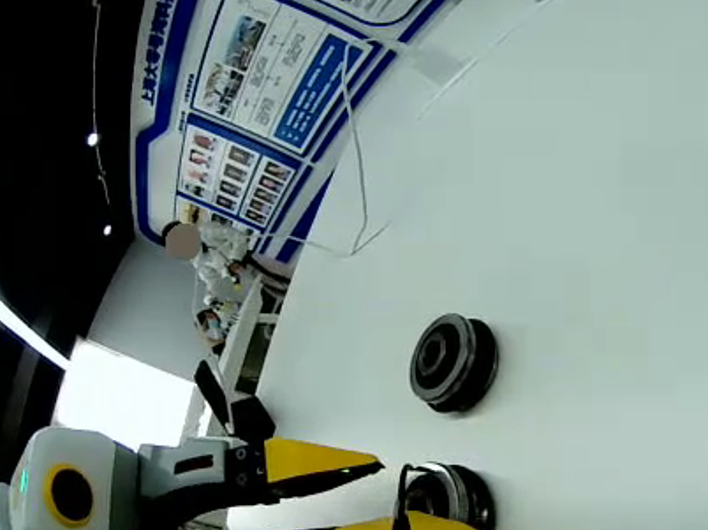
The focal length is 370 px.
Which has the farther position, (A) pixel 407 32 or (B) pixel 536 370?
(A) pixel 407 32

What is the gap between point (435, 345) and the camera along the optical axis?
0.530 feet

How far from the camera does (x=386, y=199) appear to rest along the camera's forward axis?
42.3 centimetres

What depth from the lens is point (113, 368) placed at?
3440mm

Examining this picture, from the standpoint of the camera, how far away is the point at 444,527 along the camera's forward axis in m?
0.08

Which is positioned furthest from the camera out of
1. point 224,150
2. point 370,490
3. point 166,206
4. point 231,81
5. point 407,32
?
point 166,206

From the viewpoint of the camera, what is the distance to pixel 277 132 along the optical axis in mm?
2717

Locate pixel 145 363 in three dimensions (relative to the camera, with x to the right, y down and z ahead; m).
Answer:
(-2.382, 0.971, 3.620)

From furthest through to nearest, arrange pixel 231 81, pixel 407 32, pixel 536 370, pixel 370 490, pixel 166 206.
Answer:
1. pixel 166 206
2. pixel 231 81
3. pixel 407 32
4. pixel 370 490
5. pixel 536 370

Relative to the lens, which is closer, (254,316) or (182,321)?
(254,316)

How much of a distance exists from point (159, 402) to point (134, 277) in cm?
151.3

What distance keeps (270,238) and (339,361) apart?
3.58 meters

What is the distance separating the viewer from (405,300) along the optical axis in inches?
10.15

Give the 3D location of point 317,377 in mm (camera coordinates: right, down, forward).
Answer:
(-37, 110, 357)

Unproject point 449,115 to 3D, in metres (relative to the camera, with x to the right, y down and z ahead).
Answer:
(0.095, -0.163, 0.366)

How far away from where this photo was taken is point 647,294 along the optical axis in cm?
9.4

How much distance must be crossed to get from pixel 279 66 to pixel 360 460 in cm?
259.4

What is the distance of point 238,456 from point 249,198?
345.9cm

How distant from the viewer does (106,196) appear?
3.32m

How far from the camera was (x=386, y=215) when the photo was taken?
1.275 feet

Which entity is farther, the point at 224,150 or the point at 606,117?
the point at 224,150

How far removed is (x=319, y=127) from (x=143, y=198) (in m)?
2.24

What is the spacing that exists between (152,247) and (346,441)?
4.72m
